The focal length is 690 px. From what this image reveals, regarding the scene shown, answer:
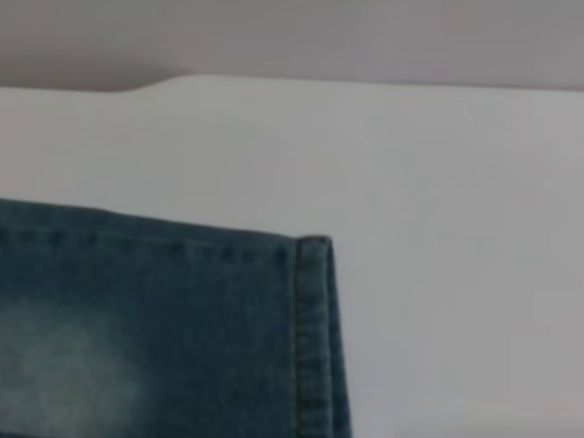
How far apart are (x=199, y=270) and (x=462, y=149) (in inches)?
7.43

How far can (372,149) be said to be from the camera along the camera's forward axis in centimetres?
43.3

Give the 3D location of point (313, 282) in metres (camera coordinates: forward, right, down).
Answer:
(0.352, 0.011, 0.033)

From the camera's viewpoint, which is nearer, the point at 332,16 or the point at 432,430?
the point at 432,430

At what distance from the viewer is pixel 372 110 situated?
457 mm

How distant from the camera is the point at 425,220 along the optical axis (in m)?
0.397

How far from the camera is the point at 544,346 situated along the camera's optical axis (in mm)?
346

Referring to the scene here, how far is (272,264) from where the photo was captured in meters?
0.360

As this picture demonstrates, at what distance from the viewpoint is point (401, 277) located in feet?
1.211

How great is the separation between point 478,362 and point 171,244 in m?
0.169

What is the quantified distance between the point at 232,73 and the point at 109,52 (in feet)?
0.266

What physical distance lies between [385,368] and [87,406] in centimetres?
13.9

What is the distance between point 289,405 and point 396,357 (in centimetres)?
6.0

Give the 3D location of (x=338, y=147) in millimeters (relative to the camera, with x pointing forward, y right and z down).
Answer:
(432, 29, -45)

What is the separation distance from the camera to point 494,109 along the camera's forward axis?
46.4cm

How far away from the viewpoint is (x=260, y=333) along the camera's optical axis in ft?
1.103

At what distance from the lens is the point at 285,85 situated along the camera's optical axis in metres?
0.469

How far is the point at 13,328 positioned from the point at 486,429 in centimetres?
22.7

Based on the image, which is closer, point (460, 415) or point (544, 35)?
point (460, 415)

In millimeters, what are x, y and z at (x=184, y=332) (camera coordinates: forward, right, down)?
(335, -52, 55)

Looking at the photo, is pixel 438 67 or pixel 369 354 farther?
pixel 438 67
